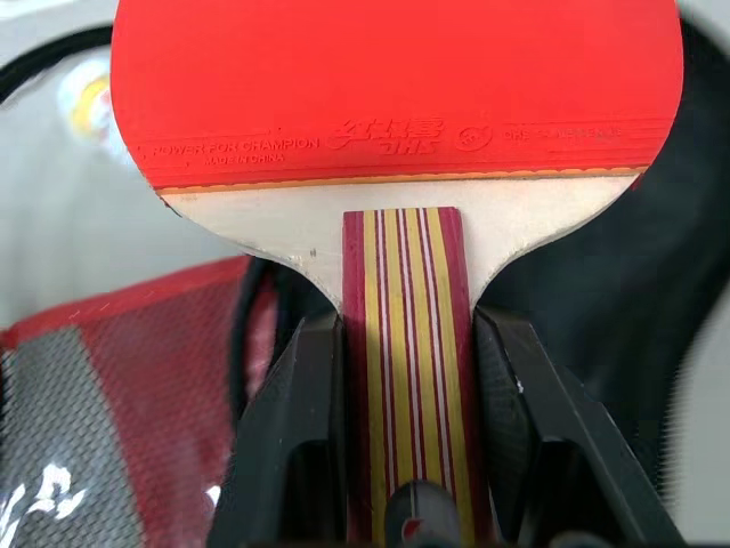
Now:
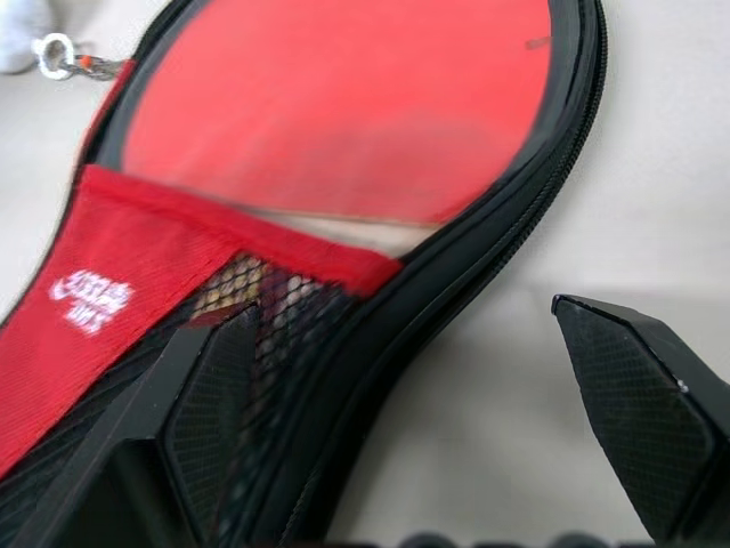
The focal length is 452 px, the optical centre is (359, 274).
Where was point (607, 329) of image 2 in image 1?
on the gripper
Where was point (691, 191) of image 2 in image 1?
out of view
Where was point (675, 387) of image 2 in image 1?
on the gripper
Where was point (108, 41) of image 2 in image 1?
hidden
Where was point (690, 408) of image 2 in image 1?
on the gripper
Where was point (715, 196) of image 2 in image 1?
out of view
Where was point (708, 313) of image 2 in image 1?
out of view
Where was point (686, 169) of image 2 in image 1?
out of view
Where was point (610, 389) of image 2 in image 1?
on the gripper
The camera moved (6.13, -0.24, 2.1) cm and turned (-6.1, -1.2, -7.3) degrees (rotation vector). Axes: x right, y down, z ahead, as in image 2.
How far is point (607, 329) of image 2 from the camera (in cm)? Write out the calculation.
Match in image 1: it moves with the camera, so can't triangulate
Depth: about 8.3 cm
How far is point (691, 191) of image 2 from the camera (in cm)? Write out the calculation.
Match in image 1: out of view, so can't triangulate
Depth: about 11.8 cm
